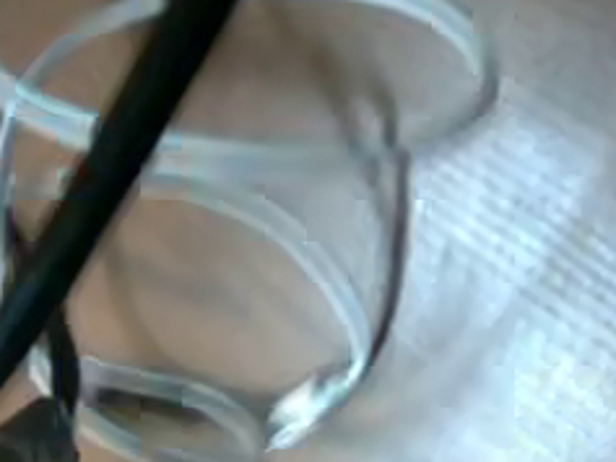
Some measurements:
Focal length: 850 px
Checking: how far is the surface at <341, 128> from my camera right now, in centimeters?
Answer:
18.3 centimeters
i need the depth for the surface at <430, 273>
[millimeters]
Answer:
183 millimeters
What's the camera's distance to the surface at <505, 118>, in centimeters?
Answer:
16.1 centimeters
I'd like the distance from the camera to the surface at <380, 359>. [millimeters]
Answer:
198 millimeters
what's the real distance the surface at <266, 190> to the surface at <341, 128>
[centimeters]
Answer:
2.8 centimeters
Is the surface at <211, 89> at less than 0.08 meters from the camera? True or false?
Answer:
false
